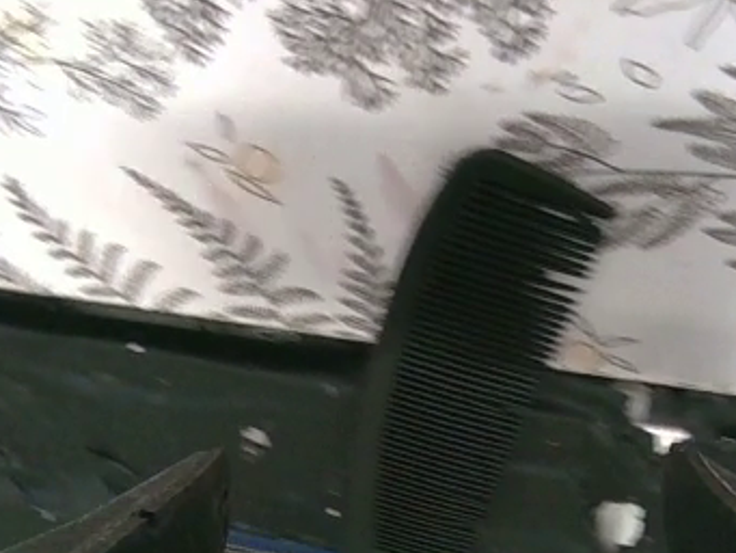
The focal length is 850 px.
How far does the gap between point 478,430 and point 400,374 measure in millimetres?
23

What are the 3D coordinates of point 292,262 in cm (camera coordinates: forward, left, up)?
(17.6, 1.5, 0.2)

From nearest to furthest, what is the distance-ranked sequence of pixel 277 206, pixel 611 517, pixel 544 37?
pixel 544 37 < pixel 277 206 < pixel 611 517

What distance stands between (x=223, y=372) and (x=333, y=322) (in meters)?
0.037

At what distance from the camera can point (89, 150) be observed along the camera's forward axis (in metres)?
0.175

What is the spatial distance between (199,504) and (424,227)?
2.55 inches

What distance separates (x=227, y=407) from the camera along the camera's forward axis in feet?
0.683

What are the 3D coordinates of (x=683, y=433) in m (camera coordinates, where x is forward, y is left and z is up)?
(0.175, -0.068, -0.034)

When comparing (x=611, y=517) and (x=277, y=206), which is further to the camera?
(x=611, y=517)

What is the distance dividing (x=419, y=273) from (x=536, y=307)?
0.024 m

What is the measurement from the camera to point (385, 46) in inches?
5.78

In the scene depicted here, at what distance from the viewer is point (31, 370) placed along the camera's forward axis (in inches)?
8.64

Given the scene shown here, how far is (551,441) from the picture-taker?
0.186 metres

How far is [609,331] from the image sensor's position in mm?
163

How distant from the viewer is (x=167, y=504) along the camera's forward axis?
0.388 ft

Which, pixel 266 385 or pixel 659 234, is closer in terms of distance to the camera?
pixel 659 234

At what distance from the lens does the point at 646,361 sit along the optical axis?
164 mm

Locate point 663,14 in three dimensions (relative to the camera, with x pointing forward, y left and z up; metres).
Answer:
(0.131, -0.046, 0.040)

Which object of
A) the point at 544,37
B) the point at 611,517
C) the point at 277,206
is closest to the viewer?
the point at 544,37

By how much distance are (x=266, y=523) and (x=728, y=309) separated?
13.5cm

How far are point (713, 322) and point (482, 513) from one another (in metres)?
0.078

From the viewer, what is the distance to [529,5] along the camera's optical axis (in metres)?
0.137

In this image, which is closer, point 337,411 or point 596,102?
point 596,102
